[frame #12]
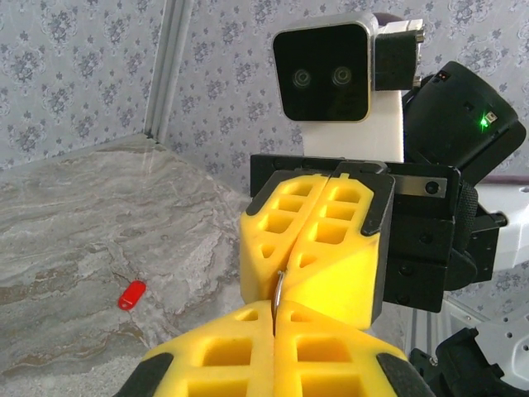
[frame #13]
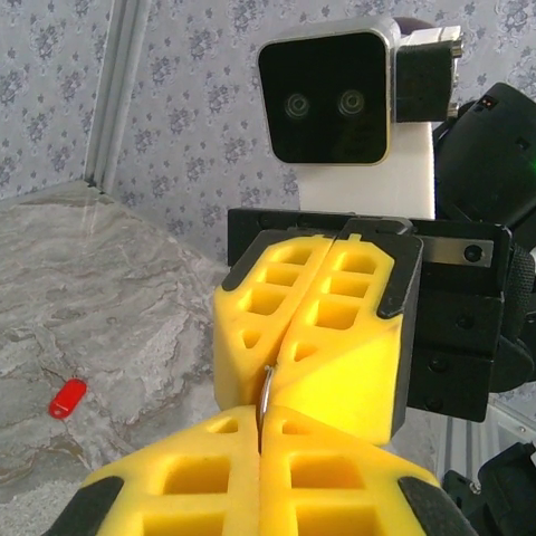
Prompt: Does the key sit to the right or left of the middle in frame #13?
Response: Left

